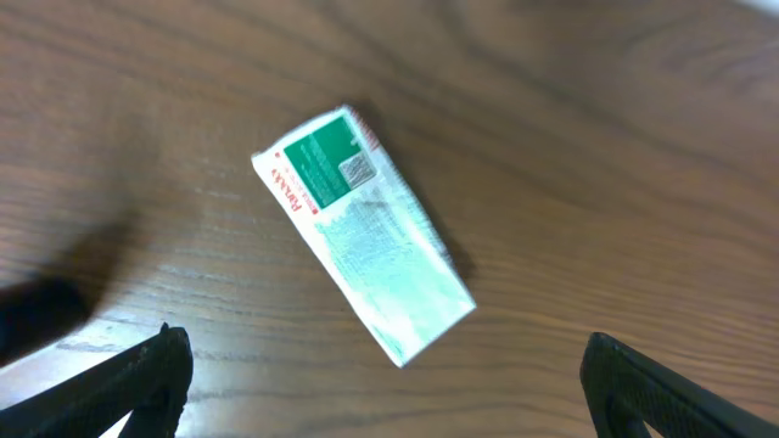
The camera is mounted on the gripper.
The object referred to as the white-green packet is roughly 0.122 meters long.
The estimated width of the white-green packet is 0.058 meters.
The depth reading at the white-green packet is 0.188 meters.
